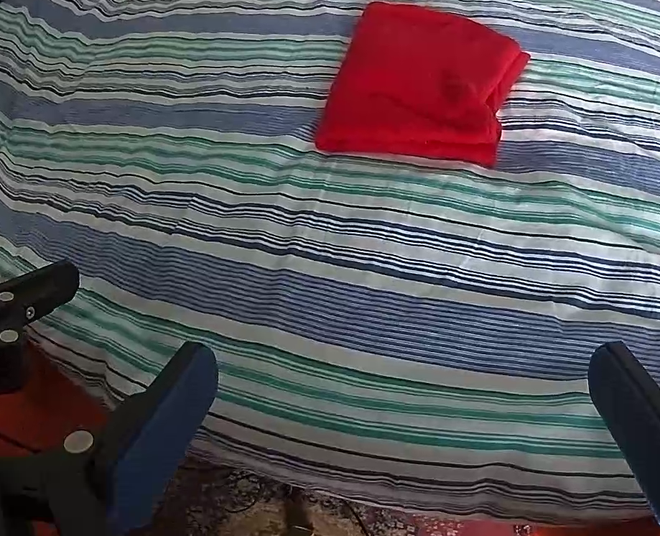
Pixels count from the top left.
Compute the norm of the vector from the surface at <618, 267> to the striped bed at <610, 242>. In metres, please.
0.027 m
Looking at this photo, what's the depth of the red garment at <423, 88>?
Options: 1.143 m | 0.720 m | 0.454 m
0.454 m
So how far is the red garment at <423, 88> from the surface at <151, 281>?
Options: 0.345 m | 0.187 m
0.345 m
